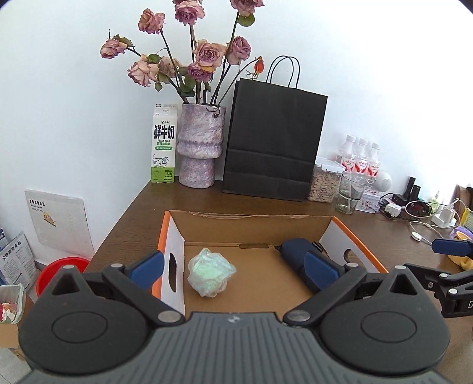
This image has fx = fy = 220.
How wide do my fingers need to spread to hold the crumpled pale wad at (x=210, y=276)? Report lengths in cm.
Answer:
6.1 centimetres, roughly.
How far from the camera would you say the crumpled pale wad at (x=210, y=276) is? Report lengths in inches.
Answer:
The depth is 10.8 inches.
